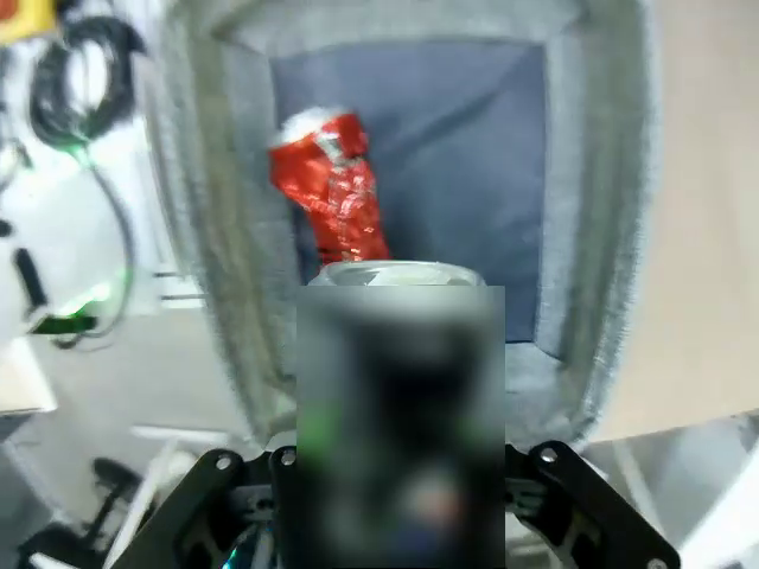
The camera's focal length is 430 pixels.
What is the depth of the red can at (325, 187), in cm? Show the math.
Real span ≈ 4.4 cm
Edges: (285, 195), (375, 179)
Span in the image = sqrt((375 - 285)^2 + (195 - 179)^2) = 91 px
Depth = focal length * real span / span in the image = 430 * 4.4 / 91 = 20.8 cm
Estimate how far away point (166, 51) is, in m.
0.16
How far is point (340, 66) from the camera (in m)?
0.22
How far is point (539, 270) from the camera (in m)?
0.27
